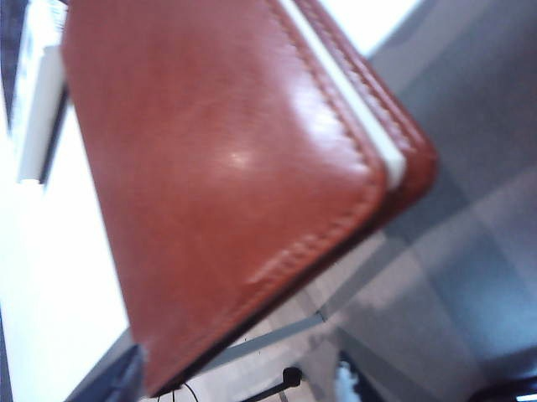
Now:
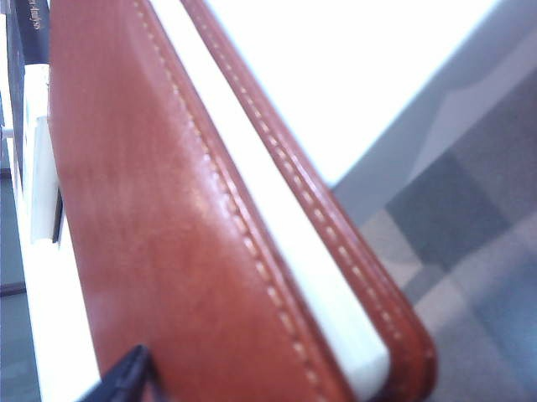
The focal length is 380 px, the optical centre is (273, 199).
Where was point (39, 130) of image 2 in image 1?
[43, 61]
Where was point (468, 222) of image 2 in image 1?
[431, 199]
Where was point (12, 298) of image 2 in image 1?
out of view
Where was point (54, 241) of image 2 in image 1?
[40, 182]
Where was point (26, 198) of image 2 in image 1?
[15, 137]
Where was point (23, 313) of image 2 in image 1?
out of view
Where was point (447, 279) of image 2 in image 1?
[408, 252]
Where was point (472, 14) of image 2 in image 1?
out of view
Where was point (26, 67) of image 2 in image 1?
out of view
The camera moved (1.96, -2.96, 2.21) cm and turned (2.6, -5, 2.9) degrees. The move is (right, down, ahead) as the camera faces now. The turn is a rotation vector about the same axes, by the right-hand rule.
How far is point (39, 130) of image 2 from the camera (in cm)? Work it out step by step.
Same point in image 1: (43, 61)
Lens distortion: small
Without the rotation = (43, 61) rotated by (-2.6, 5, -2.9) degrees = (83, 96)
Disparity in x = 83 − 39 = 44 px
Pixels from centre = 83 − 273 = -190 px
Depth = (focal length × move right − pixels from centre × move ahead) ÷ disparity = (380 × 1.96 − (-190) × 2.21) ÷ 44 = (744.8 − (-419.9)) ÷ 44 = 1164.7 ÷ 44 = 26.5 cm
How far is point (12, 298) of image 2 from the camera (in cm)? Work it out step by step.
Same point in image 1: out of view, so can't triangulate
Estimated depth ≈ 274.2 cm
